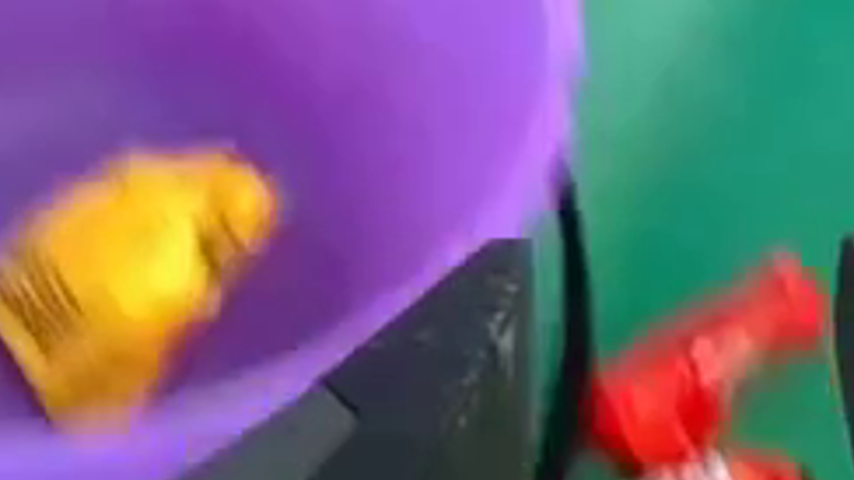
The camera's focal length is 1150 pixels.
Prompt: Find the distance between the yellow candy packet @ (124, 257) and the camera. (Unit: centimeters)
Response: 25.1 centimeters

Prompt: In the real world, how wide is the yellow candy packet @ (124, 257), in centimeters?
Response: 4.2 centimeters

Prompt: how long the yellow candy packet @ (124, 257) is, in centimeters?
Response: 6.6 centimeters

